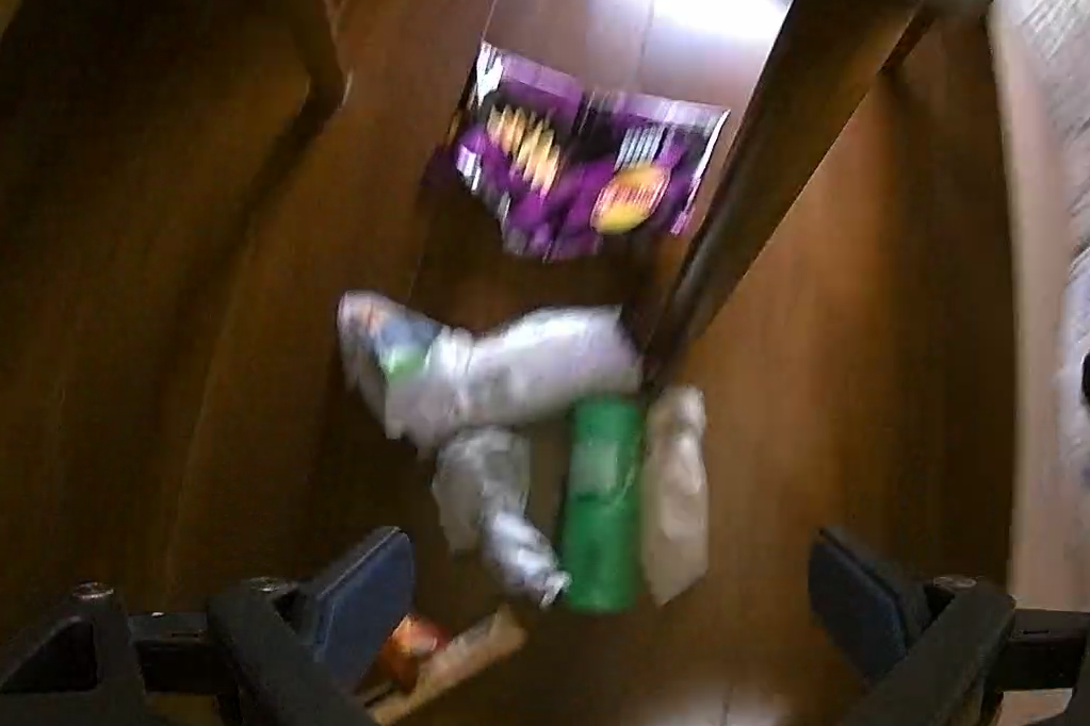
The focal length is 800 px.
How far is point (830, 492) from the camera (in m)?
0.58
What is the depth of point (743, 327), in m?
0.61
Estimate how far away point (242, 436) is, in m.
0.54
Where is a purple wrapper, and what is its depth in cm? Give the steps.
Pixel: (575, 166)
Edge pixels: (451, 134), (692, 201)
Span in pixels = √((692 − 451)² + (201 − 134)²) = 250 px
Physical span ≈ 18.5 cm
Distance = focal length × physical span / span in pixels = 800 × 18.5 / 250 = 59.2 cm
